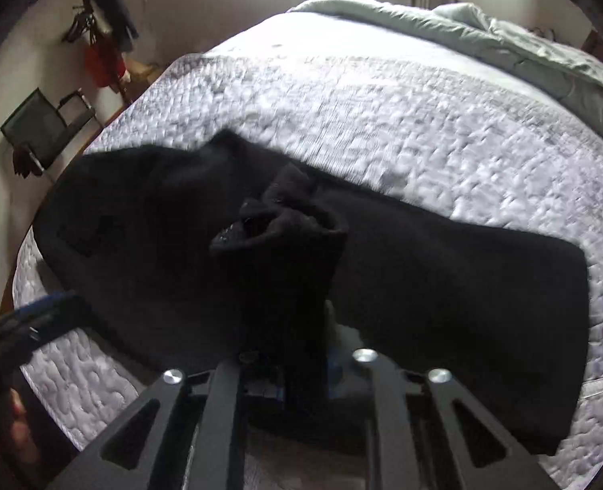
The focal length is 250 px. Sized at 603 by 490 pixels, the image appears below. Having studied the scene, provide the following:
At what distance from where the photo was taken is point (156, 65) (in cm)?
156.0

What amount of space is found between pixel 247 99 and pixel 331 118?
0.473ft

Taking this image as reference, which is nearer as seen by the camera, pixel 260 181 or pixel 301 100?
pixel 260 181

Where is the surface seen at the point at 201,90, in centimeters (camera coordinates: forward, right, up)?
(38.5, -19.7, 30.4)

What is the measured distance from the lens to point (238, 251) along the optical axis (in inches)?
2.78

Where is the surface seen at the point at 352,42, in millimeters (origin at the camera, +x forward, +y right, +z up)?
(536, 150, 607)

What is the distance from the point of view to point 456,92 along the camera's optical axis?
12.01 inches

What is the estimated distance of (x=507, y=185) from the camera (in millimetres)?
183

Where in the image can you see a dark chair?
[43,128]

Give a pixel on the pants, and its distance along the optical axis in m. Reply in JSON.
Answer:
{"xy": [462, 288], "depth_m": 0.138}

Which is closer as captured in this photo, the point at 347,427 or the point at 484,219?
the point at 347,427

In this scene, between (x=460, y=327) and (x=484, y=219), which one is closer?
(x=460, y=327)

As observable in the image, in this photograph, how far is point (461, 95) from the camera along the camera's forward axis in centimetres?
29.8

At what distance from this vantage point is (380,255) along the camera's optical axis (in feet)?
0.501

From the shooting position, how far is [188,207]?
0.179 metres

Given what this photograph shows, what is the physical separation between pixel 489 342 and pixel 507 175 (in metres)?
0.187

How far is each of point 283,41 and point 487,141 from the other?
723mm

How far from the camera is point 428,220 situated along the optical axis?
6.53 inches

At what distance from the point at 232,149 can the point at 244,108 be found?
151 mm
